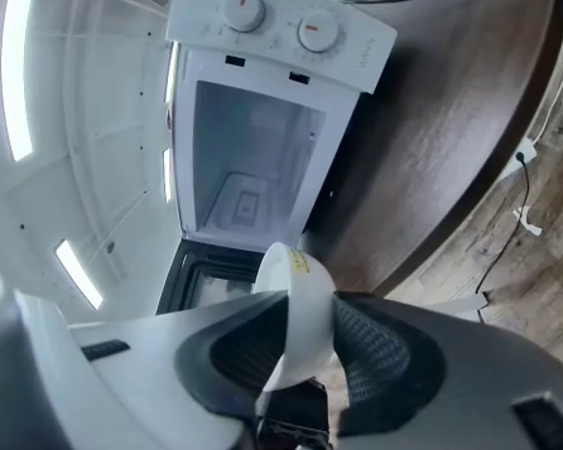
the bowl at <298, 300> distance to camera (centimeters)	10
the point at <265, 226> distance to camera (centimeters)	45
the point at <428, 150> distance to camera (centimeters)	11
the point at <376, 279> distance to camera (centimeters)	16
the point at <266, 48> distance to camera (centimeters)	14
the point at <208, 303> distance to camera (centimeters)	34
